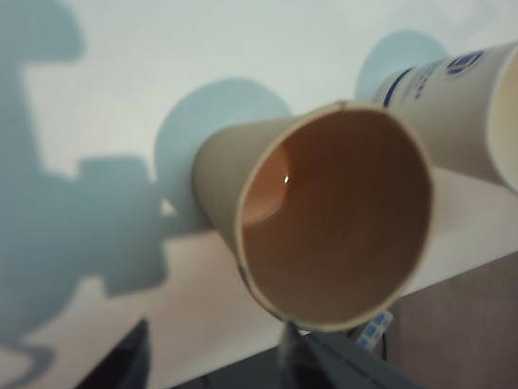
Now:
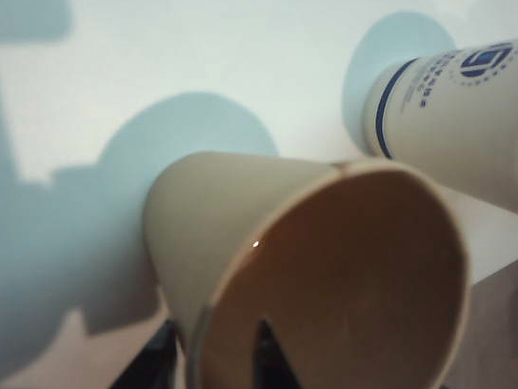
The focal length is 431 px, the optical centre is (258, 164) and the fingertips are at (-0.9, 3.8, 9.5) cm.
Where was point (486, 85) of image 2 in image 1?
[463, 78]
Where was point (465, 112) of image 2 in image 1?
[447, 99]
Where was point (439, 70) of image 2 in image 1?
[430, 71]
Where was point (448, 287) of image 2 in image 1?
[421, 211]
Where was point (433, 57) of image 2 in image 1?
[428, 64]
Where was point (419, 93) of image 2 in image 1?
[415, 89]
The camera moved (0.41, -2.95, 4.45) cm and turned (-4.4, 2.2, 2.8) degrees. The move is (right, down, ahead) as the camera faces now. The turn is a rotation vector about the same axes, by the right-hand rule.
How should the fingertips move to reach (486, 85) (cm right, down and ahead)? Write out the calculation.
Same point in image 1: (463, 78)
Lens distortion: small
With the camera's turn undone = (463, 78) rotated by (4.4, -2.2, -2.8) degrees = (442, 35)
Parallax in y = 35 - 85 = -50 px
Pixels from centre = 35 - 164 = -129 px
Depth = (focal length * move down - pixels from centre * move ahead) / parallax = (431 * (-2.95) - (-129) * 4.45) / (-50) = (-1271.45 - (-574.05)) / (-50) = -697.4 / (-50) = 13.9 cm
Right of the camera = (x - centre x) * depth / focal length = (486 - 258) * 13.9 / 431 = 7.4 cm
Down from the camera = (y - centre y) * depth / focal length = (85 - 164) * 13.9 / 431 = -2.5 cm
From the fingertips = (right, down, depth) - fingertips = (7.4, -2.5, 13.9) - (-0.9, 3.8, 9.5) = (8.3, -6.3, 4.4) cm
Between the fingers? no
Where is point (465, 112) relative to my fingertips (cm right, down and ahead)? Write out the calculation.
Same point in image 1: (447, 99)
Lens distortion: small
With the camera's turn undone = (447, 99) rotated by (4.4, -2.2, -2.8) degrees = (426, 57)
Parallax in y = 57 - 112 = -55 px
Pixels from centre = 57 - 164 = -107 px
Depth = (focal length * move down - pixels from centre * move ahead) / parallax = (431 * (-2.95) - (-107) * 4.45) / (-55) = (-1271.45 - (-476.15)) / (-55) = -795.3 / (-55) = 14.5 cm
Right of the camera = (x - centre x) * depth / focal length = (465 - 258) * 14.5 / 431 = 7.0 cm
Down from the camera = (y - centre y) * depth / focal length = (112 - 164) * 14.5 / 431 = -1.7 cm
From the fingertips = (right, down, depth) - fingertips = (7.0, -1.7, 14.5) - (-0.9, 3.8, 9.5) = (7.9, -5.5, 5.0) cm
Between the fingers? no
